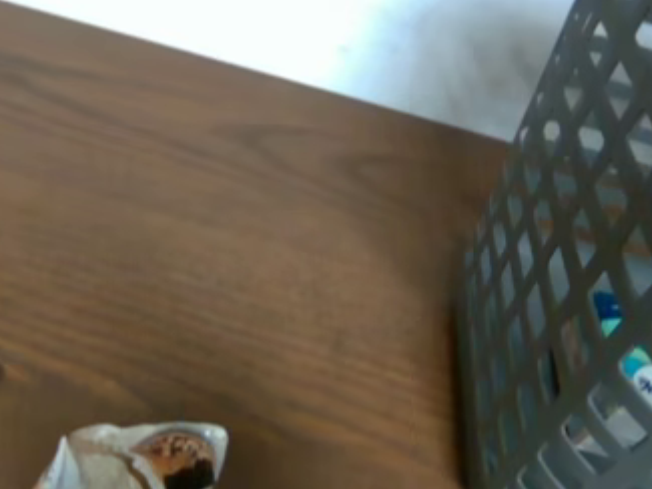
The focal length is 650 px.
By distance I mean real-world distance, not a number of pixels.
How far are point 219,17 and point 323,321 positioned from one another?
31.0 centimetres

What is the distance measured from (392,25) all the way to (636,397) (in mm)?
425

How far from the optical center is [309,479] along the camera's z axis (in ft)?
1.116

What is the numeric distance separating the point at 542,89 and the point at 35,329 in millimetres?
300

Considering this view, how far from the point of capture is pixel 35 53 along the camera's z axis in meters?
0.524

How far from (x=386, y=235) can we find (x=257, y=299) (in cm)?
12.5

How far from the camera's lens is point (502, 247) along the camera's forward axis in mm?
370

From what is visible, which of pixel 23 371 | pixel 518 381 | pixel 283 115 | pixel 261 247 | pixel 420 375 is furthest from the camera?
pixel 283 115

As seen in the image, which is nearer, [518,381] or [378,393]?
[518,381]

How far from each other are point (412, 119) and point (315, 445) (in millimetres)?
357

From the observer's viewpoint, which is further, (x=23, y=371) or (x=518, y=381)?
(x=23, y=371)

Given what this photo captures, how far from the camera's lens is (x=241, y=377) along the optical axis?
0.370 metres

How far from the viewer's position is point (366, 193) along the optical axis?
51.9 centimetres

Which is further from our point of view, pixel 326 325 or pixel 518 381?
pixel 326 325

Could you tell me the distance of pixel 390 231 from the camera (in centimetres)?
49.6

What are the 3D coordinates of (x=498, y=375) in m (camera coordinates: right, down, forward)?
(0.086, 0.066, 0.336)

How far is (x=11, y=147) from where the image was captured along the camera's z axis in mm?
440

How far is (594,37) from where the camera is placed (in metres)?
0.289

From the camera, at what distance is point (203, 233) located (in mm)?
438

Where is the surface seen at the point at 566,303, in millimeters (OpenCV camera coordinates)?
(96, 24, 268)

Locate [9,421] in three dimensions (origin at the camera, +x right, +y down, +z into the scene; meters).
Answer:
(-0.156, 0.088, 0.312)

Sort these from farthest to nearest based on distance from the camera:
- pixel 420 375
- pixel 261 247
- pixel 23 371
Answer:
1. pixel 261 247
2. pixel 420 375
3. pixel 23 371

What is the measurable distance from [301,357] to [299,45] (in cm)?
31.4
